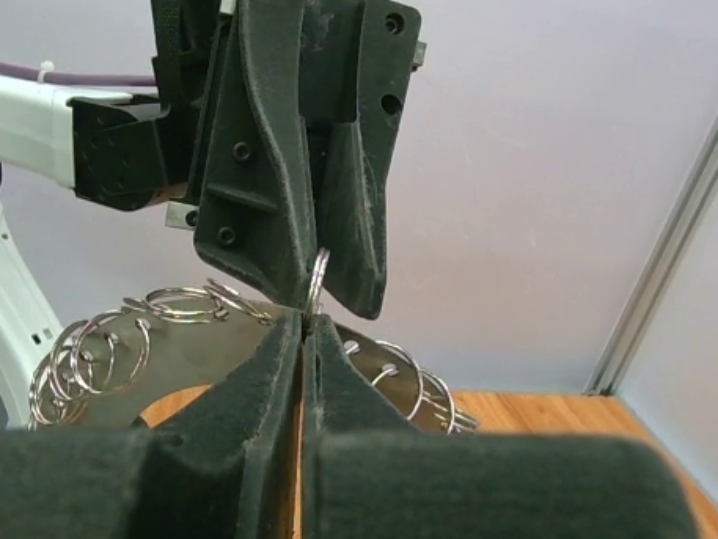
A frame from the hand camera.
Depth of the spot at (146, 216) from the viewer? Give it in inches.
Estimated at 28.5 in.

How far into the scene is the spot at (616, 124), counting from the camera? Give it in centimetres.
81.5 cm, roughly.

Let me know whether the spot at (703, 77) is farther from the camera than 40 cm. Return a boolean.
true

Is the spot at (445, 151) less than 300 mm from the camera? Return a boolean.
false

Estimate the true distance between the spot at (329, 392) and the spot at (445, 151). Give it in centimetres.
approx 71.0 cm

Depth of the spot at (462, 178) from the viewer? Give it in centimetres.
79.9 cm, roughly.

